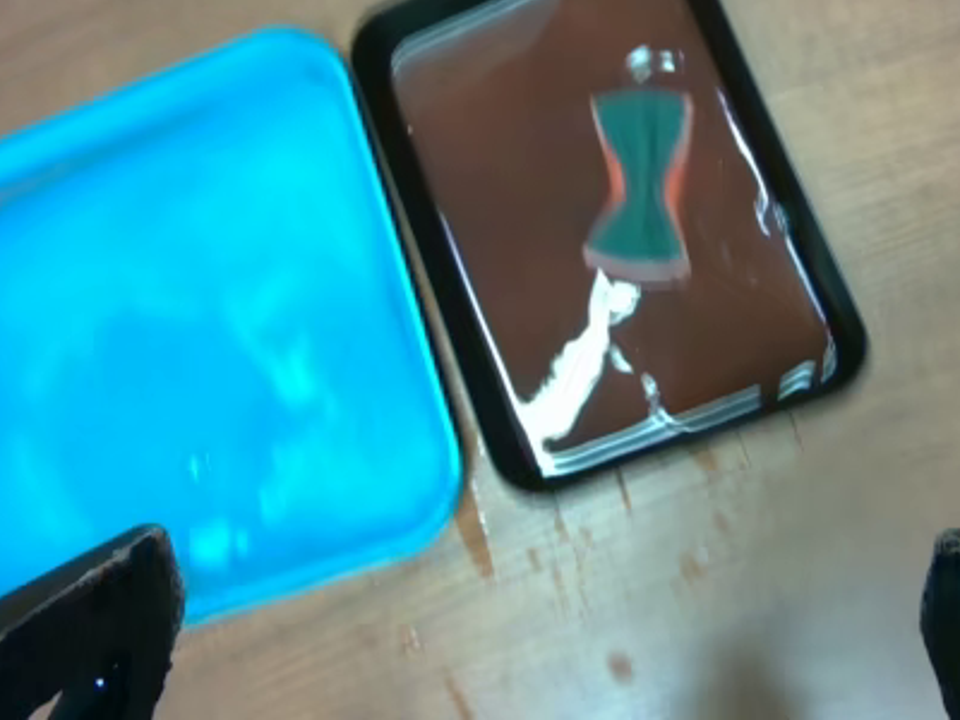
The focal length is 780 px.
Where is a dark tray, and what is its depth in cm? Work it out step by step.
Location: (510, 171)
Opposite edges: (423, 263), (774, 127)
Apparent size = √((774 − 423)² + (263 − 127)²) = 376 px
Physical size ≈ 20.2 cm
Distance = focal length × physical size ÷ apparent size = 780 × 20.2 ÷ 376 = 41.9 cm
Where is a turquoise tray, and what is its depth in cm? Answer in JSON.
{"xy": [102, 339], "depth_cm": 46.7}
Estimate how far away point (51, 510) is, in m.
0.462
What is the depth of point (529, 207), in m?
0.426
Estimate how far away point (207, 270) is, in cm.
45.9
